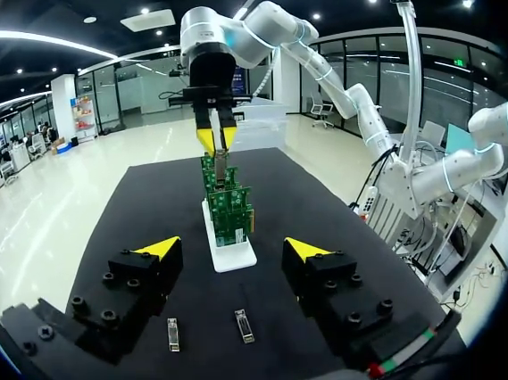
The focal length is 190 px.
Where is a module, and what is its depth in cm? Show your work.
Location: (230, 210)
Edges: (207, 201), (248, 193)
Span in the image = √((248 - 207)² + (201 - 193)²) = 42 px
Actual span ≈ 6.4 cm
Distance from the camera = focal length · actual span / span in the image = 190 · 6.4 / 42 = 29.0 cm
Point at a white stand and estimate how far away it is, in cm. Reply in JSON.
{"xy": [238, 256], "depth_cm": 33.0}
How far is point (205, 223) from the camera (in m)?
0.431
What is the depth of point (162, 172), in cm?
69.0
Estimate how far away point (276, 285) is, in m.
0.273
